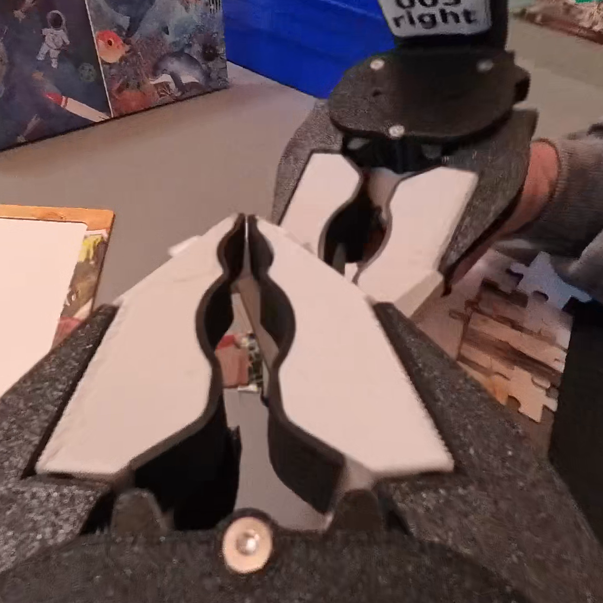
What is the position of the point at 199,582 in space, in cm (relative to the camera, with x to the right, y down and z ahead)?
(-1.2, 3.1, 5.0)

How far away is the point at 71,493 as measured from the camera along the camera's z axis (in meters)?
0.06

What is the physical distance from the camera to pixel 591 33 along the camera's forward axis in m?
0.91

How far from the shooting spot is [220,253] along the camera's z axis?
11.0 cm

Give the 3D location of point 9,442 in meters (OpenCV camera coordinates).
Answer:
(-0.046, 0.021, 0.064)

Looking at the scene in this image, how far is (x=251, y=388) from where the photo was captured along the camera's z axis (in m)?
0.24

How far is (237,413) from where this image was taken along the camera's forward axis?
226 millimetres

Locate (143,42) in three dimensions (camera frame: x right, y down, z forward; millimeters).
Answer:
(-153, -245, 375)

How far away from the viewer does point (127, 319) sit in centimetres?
8.8

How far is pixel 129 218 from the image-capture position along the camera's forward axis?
0.30 metres

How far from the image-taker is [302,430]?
72mm

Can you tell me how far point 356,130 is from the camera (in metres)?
0.18
